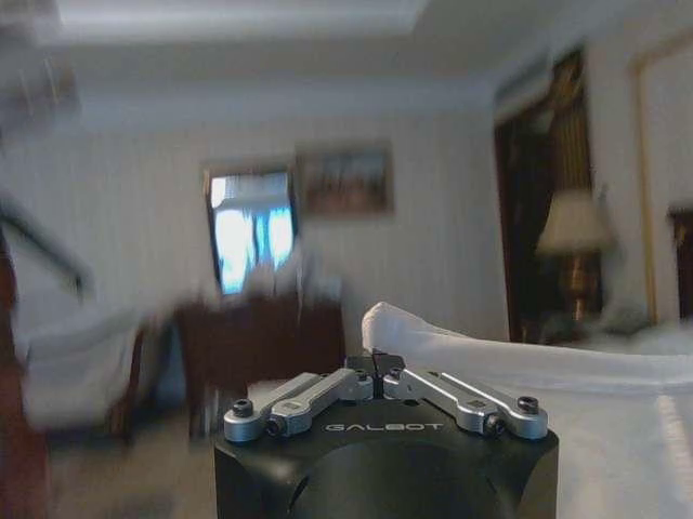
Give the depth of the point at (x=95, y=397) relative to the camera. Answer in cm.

Seen from the camera, the point at (x=95, y=397) lies at a depth of 267.6 cm.

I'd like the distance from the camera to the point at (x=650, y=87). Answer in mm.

The distance between the lens and the point at (x=650, y=87) is 2211 mm.

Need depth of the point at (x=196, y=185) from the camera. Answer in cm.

From the lens, the point at (x=196, y=185) is about 343.4 cm away.

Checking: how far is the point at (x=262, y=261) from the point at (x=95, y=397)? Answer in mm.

The point at (x=262, y=261) and the point at (x=95, y=397) sit about 1407 mm from each other.

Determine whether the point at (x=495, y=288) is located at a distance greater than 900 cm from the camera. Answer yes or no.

no

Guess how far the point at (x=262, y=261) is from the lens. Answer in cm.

The distance between the lens and the point at (x=262, y=261) is 326.0 cm.

